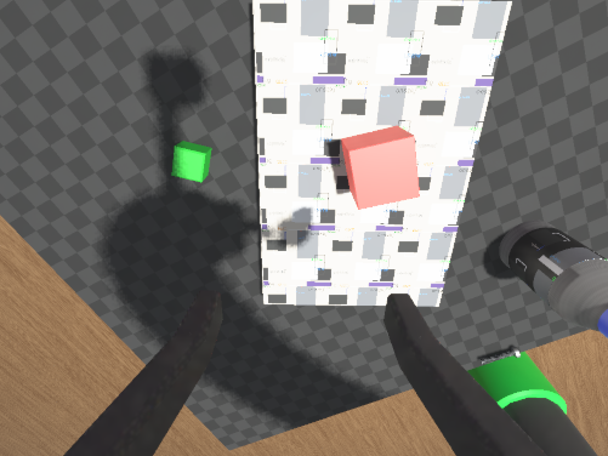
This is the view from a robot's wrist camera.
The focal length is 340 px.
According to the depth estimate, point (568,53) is 24.7 cm from the camera.
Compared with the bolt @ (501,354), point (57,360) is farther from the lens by 81.7 cm.
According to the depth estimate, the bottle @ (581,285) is 23.2 cm from the camera.
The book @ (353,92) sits 23.7 cm from the camera.
